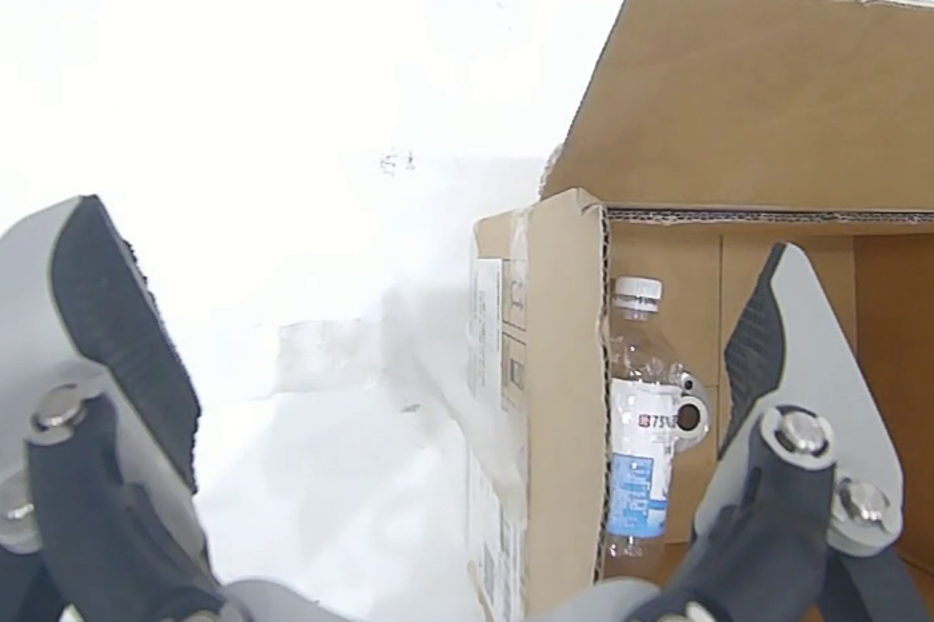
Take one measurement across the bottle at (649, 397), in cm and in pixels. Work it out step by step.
Physical span ≈ 17.5 cm
Edge pixels: (647, 560), (651, 280)
Apparent span = √((651 - 647)² + (560 - 280)²) = 280 px
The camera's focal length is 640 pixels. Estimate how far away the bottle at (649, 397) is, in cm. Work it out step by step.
Distance = focal length × physical span / apparent span = 640 × 17.5 / 280 = 40.0 cm
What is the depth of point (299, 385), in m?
0.425
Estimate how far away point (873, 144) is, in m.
0.262
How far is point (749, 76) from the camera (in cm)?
22.2
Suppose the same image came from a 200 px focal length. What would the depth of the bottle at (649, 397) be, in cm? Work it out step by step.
Distance = focal length × physical span / apparent span = 200 × 17.5 / 280 = 12.5 cm
